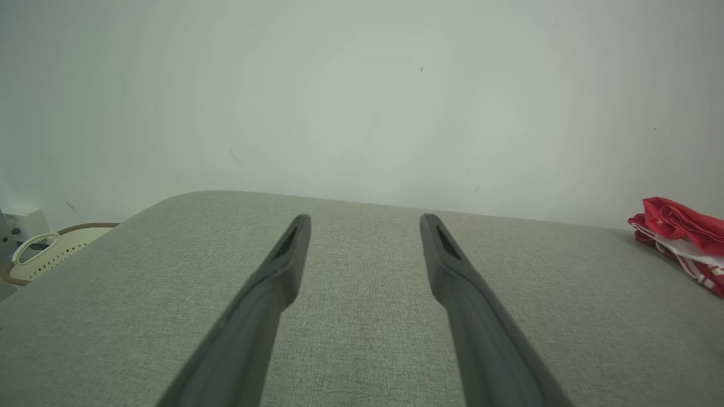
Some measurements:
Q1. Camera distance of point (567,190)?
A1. 63.5 centimetres or so.

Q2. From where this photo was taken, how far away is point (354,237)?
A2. Roughly 36.2 centimetres.

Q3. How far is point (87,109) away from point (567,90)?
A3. It comes to 103.4 centimetres.

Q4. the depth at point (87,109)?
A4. Roughly 58.3 centimetres from the viewpoint.

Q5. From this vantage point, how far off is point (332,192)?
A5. Point (332,192) sits about 64.4 centimetres away.

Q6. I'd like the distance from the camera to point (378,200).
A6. Roughly 65.1 centimetres from the viewpoint.

